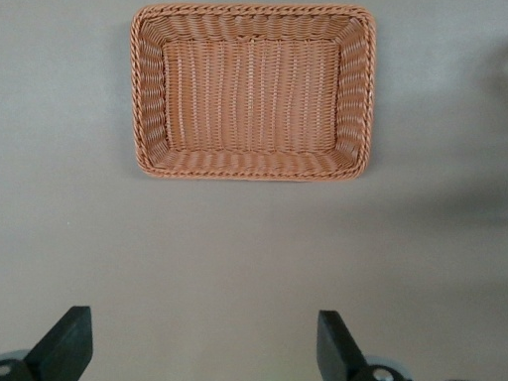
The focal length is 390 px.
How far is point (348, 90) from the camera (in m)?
0.57
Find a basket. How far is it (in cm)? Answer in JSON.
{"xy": [251, 91], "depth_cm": 60.5}
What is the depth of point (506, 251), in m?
0.64
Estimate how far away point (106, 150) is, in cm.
63.6
